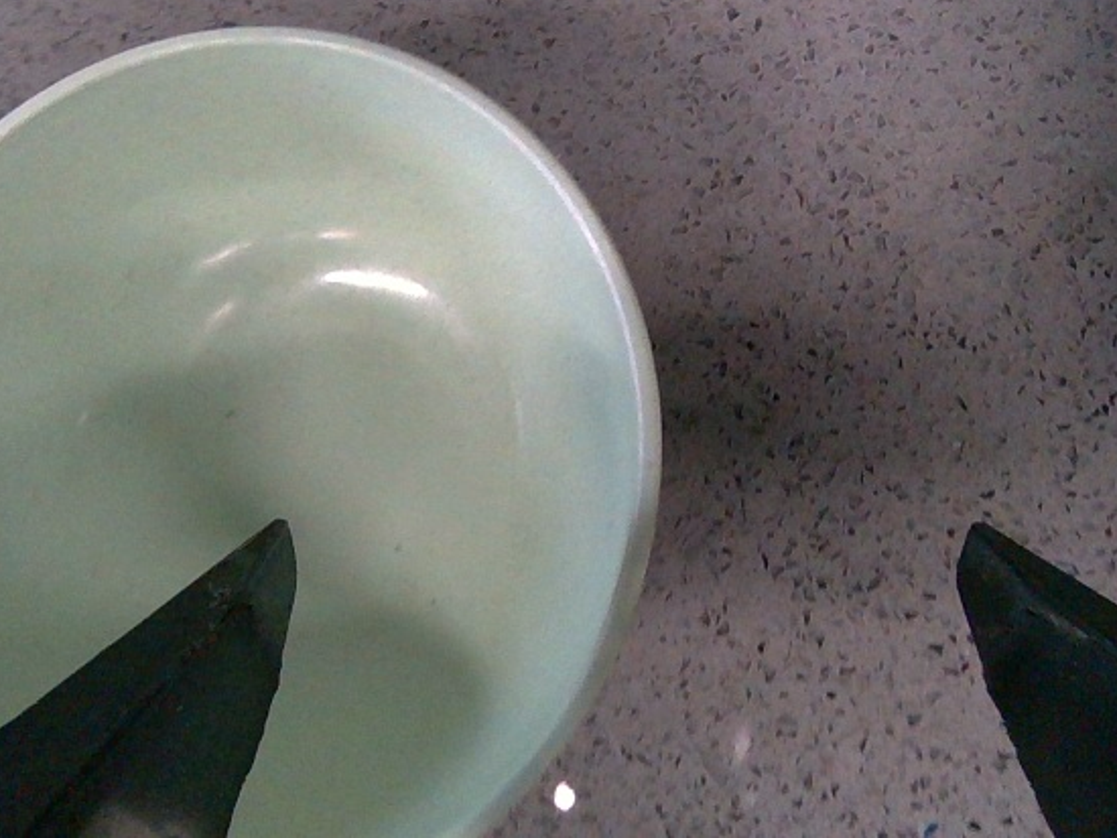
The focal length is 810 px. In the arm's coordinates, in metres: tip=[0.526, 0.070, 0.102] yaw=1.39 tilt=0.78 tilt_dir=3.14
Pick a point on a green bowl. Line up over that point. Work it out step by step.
Green bowl: pixel (252, 278)
Where the gripper would land: (606, 542)
Error right in the image ~ -0.074 m
Error up in the image ~ 0.051 m
Image right, in the arm's axes = (cos(yaw), sin(yaw)) = (cos(1.39), sin(1.39)) = (0.180, 0.984)
Image up, in the arm's axes = (-sin(yaw), cos(yaw)) = (-0.984, 0.180)
Move = error right * image right + error up * image up = -0.074 * (0.180, 0.984) + 0.051 * (-0.984, 0.180) = (-0.064, -0.064) m
New position = tip + move = (0.526, 0.070) + (-0.064, -0.064) = (0.462, 0.006) m
Distance to move = sqrt((-0.064)**2 + (-0.064)**2) = 0.091 m
Lined up before moving (within 0.02 m)? 0.091 >= 0.02, so no
